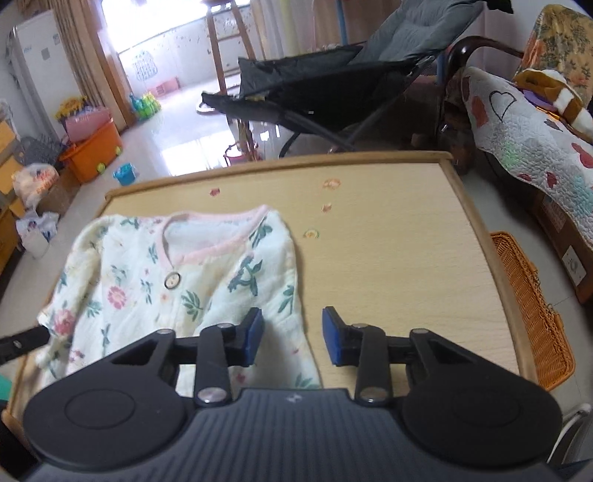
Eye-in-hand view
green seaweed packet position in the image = Not in frame
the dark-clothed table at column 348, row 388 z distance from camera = No dark-clothed table in this image
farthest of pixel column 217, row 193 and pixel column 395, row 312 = Pixel column 217, row 193
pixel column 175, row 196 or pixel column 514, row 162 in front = Pixel column 175, row 196
